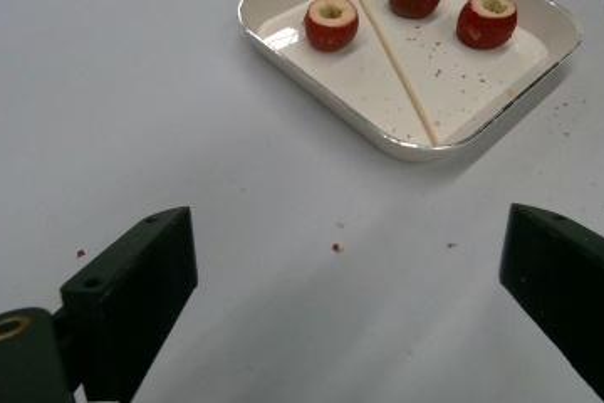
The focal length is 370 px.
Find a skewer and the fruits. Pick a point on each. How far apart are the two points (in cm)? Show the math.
Skewer: pixel (400, 71), depth ~ 19.8 cm
Fruits: pixel (331, 22), depth ~ 19.0 cm
Gap in the image plane ~ 4.4 cm
Depth gap = 19.8 - 19.0 = 0.8 cm
Total distance = sqrt(gap in the image plane**2 + depth gap**2) = sqrt(4.4**2 + 0.8**2) = 4.5 cm
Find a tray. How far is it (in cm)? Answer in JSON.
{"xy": [400, 98], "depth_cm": 18.8}
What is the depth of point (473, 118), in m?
0.182
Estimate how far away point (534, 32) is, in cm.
21.8
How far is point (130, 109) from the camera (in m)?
0.184
